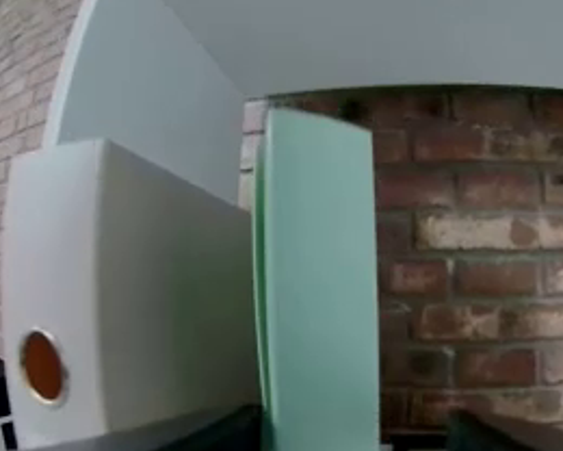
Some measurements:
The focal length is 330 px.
* **the white binder at pixel (113,302) camera distance:** 111 mm
* **the point at (531,27) z distance from camera:** 223 mm
* **line length the white binder at pixel (113,302) to the point at (284,70):** 326 mm
* **distance camera to the point at (451,187):** 384 mm
